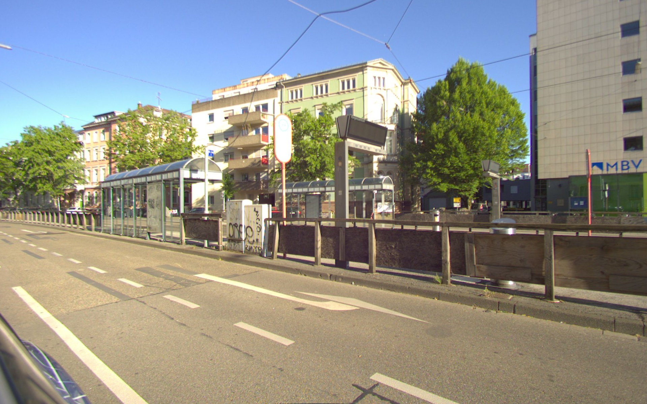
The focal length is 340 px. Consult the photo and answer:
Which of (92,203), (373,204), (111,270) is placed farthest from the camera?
(92,203)

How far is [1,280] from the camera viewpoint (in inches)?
272

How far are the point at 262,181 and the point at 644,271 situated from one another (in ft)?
125

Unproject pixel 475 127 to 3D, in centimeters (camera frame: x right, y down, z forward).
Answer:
(1291, -593, 2770)

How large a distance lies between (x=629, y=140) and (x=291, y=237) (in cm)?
4006

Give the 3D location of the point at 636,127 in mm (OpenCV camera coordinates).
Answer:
(27460, -6176, 29076)

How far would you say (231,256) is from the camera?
890cm

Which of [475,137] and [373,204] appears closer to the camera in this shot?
[373,204]

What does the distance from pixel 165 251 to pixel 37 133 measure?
6002cm

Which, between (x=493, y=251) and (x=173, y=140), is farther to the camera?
(x=173, y=140)

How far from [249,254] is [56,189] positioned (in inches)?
2950

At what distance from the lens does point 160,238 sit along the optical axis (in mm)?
14244

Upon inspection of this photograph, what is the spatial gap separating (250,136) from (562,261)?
39.1 meters

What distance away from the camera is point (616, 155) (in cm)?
2990

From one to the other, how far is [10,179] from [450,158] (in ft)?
246

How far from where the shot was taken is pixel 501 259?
5.02 meters

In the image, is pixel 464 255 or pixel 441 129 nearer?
pixel 464 255

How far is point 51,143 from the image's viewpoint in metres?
53.5

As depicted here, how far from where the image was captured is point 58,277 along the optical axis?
7.10 m

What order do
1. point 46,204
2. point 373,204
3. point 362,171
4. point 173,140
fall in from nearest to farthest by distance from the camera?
1. point 373,204
2. point 362,171
3. point 173,140
4. point 46,204

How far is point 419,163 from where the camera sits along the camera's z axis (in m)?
31.1

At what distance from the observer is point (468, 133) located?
92.2 feet

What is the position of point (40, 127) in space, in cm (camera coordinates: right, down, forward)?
(-4484, -1152, 5424)
